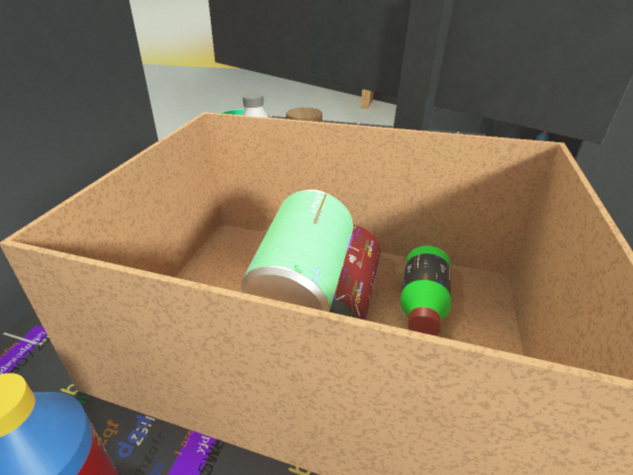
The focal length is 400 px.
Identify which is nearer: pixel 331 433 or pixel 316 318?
pixel 316 318

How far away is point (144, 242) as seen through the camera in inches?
16.08

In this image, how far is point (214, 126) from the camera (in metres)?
0.495

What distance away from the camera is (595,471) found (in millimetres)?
220

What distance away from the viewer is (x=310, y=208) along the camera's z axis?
0.345m

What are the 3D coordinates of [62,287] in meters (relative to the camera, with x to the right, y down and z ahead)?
(-0.178, 0.035, 0.261)

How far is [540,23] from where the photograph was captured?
53.8 cm

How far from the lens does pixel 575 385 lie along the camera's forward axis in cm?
19.1

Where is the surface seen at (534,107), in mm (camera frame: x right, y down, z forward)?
(300, -181, 581)

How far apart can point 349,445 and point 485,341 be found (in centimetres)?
21.2

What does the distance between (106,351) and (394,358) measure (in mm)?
222

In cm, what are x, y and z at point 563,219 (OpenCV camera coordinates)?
(21.6, -1.6, 37.2)

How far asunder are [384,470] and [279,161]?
35.3 centimetres

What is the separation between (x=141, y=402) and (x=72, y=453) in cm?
11.6

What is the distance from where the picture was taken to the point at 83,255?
1.067ft

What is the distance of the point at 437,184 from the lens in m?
0.467

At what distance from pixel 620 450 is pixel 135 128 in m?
1.132

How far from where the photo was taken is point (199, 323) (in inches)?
9.50

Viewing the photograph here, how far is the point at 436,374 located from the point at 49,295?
26.5 centimetres
